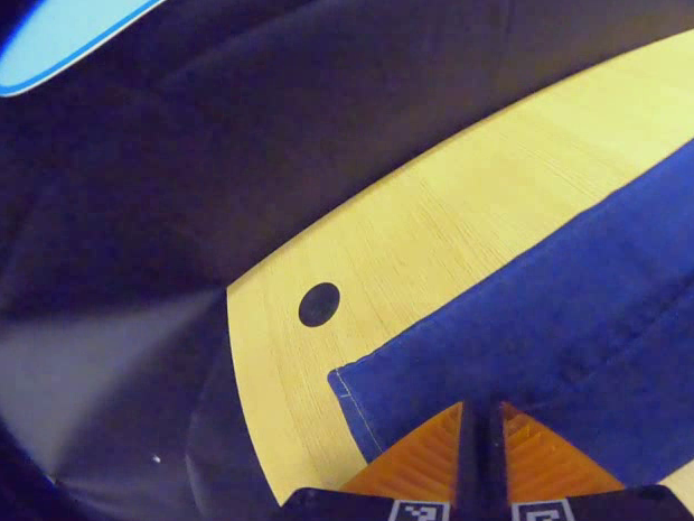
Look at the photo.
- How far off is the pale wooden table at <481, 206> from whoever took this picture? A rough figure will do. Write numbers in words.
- Three hundred thirty-five millimetres
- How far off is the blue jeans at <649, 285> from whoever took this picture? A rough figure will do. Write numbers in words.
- One hundred eighty-seven millimetres
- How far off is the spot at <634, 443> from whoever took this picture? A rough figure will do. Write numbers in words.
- One hundred thirty-two millimetres
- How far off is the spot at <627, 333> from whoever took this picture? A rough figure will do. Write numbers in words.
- One hundred eighty millimetres
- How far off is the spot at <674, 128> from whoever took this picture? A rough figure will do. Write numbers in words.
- Two hundred fifty millimetres
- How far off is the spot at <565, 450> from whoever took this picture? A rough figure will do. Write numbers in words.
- Eighty-eight millimetres
